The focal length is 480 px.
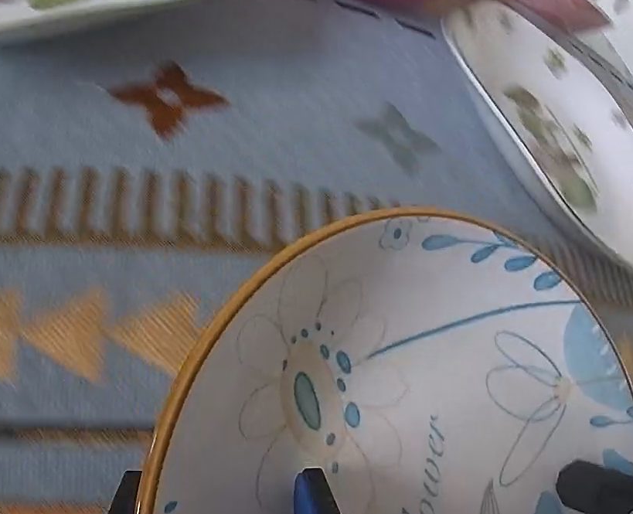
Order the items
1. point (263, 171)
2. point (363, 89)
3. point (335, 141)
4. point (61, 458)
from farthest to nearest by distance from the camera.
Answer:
point (363, 89) > point (335, 141) > point (263, 171) > point (61, 458)

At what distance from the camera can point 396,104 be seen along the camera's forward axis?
0.805ft

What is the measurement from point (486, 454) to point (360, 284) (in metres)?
0.081

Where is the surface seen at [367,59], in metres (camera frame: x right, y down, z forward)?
(0.033, -0.114, 0.257)

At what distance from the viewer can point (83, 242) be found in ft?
0.484

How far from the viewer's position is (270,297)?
0.398ft

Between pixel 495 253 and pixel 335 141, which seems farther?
pixel 335 141

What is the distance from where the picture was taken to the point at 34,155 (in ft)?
0.508

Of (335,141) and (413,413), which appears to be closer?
(413,413)

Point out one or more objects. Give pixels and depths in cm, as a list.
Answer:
- round sunflower plate (412, 432): 15.1 cm

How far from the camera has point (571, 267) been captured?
0.252m

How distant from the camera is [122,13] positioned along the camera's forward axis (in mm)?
170

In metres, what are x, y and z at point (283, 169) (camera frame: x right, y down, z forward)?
(-0.013, -0.036, 0.194)

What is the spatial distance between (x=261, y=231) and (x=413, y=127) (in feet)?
0.373

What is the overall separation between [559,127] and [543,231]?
0.128 metres

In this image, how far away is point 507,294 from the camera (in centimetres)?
16.3

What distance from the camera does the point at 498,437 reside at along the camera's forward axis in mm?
159

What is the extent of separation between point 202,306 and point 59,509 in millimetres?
81
